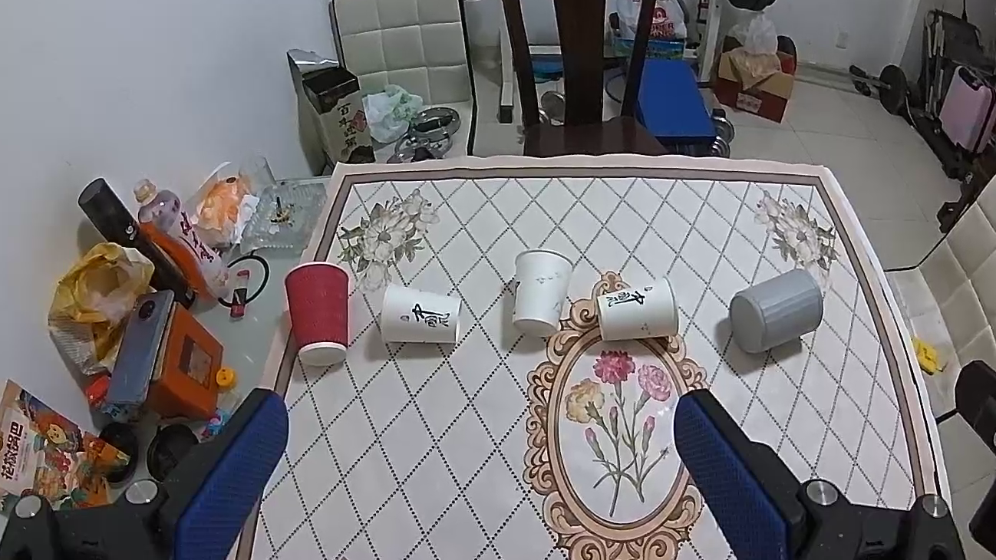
How wide is the white printed cup seen at column 412, row 317 where the fingers would close on it? Answer in a sentence.
Answer: In reality, the white printed cup seen at column 412, row 317 is 5.7 cm wide.
Edge to edge, how wide is the paper cup seen at column 544, row 271? Answer in a sentence.
Answer: To fit around the paper cup seen at column 544, row 271, the fingers should spread 5.8 cm.
How far does the oval floral medallion seen at column 621, row 504 lie from the point of view of this shot? Answer in a sentence.
Answer: Measured from the camera, the oval floral medallion seen at column 621, row 504 is 41.4 cm away.
wondering how long the red ribbed cup seen at column 318, row 285 is
Answer in a sentence.
Answer: Measured end to end, the red ribbed cup seen at column 318, row 285 is approximately 12.5 cm.
Could you tell me how long the white printed cup seen at column 412, row 317 is in the real world? Answer in a sentence.
Answer: The real-world length of the white printed cup seen at column 412, row 317 comes to approximately 8.8 cm.
From end to end, how long is the paper cup seen at column 544, row 271? Answer in a sentence.
Answer: The longest measurement of the paper cup seen at column 544, row 271 is around 9.8 cm.
